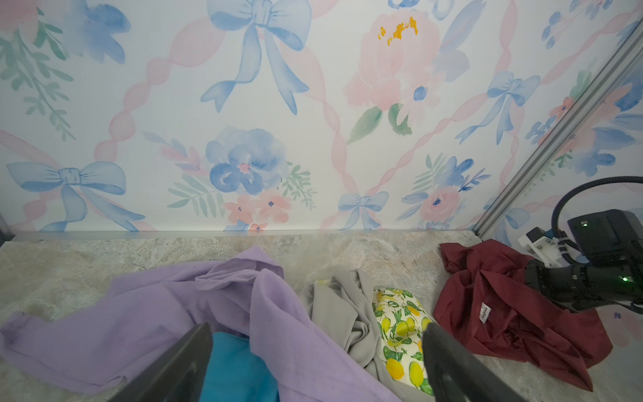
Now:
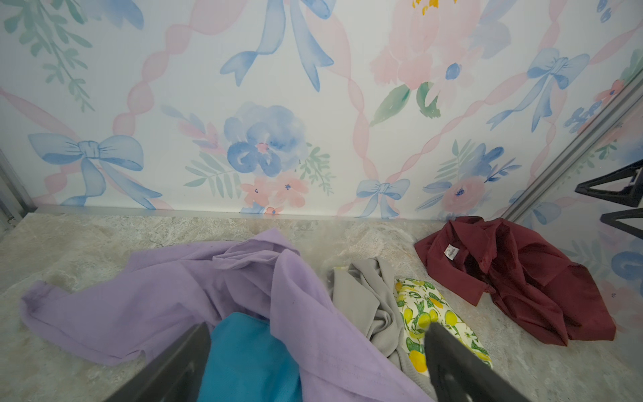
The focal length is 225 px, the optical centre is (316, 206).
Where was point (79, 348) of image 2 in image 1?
[59, 378]
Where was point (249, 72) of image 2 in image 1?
[229, 99]
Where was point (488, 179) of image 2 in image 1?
[462, 188]
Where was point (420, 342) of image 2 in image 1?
[397, 349]
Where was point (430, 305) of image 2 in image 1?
[407, 313]
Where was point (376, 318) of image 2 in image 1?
[354, 329]
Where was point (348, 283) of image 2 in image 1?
[327, 297]
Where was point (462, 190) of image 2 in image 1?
[439, 200]
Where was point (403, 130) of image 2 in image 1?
[378, 146]
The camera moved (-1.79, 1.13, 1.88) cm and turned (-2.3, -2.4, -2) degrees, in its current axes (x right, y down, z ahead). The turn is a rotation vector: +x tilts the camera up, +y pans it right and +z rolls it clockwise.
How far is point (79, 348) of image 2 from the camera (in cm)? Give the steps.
In image 1: (59, 378)
Lens distortion: small, but non-square pixels can throw off triangulation
Depth by eye ≈ 24.8 cm
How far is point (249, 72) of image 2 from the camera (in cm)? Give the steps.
In image 1: (229, 99)
Lens distortion: small, but non-square pixels can throw off triangulation
Depth by eye ≈ 34.7 cm
